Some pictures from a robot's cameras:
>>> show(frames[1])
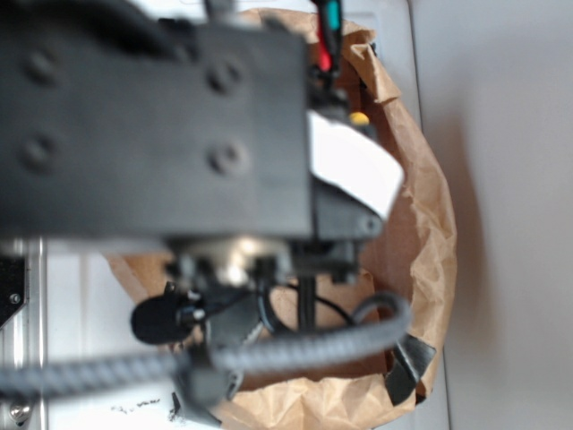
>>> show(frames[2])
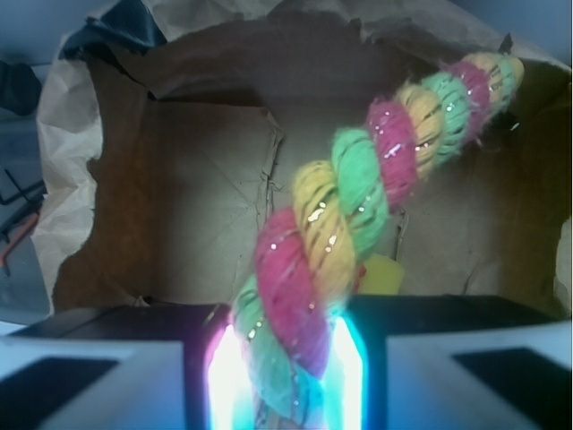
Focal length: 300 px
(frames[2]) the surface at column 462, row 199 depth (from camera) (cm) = 22.3
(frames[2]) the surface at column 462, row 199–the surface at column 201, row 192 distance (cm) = 20.1
